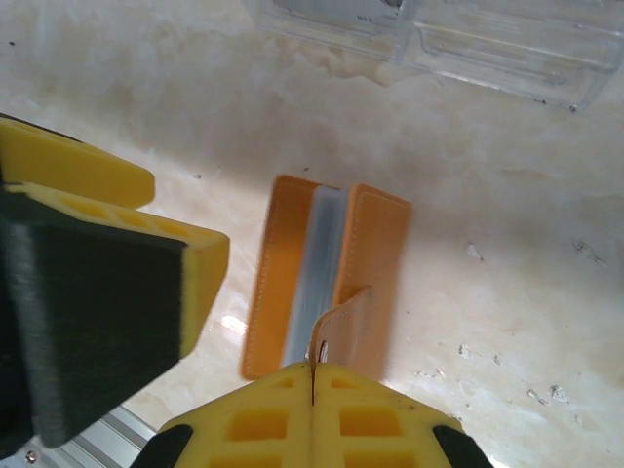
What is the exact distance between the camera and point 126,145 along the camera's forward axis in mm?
280

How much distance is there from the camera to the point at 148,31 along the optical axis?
276 mm

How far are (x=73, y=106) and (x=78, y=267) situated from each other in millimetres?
282

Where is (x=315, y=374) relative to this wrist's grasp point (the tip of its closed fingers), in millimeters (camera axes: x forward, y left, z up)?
(-10, 0, 6)

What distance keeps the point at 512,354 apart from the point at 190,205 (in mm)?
214

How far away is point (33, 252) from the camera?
0.072 meters

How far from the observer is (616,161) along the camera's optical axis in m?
0.184

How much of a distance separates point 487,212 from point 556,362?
83mm

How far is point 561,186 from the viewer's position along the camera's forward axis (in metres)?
0.191

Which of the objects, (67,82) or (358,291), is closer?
(358,291)

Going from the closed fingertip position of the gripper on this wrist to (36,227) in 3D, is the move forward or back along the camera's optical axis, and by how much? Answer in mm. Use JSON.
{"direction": "back", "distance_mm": 23}

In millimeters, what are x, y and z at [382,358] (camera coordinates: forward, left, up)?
(215, -40, -68)

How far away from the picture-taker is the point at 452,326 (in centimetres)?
20.6

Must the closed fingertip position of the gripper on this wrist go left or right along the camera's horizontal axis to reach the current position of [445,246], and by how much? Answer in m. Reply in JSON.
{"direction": "right", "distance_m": 0.072}

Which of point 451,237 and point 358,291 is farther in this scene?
point 451,237

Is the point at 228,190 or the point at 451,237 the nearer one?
the point at 451,237

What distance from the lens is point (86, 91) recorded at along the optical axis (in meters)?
0.294

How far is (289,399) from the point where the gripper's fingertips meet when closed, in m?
0.022

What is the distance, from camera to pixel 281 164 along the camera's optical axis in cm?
24.1

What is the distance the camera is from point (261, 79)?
246mm

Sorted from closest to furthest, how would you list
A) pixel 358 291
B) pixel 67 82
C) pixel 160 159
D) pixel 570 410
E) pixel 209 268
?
pixel 209 268, pixel 358 291, pixel 570 410, pixel 160 159, pixel 67 82

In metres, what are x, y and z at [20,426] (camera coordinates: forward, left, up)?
(0.092, 0.070, -0.046)

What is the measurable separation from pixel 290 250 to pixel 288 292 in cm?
2.1

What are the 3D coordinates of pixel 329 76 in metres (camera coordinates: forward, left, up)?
(0.232, -0.010, 0.098)

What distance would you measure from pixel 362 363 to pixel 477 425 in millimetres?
75

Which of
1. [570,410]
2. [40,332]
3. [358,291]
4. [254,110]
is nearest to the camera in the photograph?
[40,332]
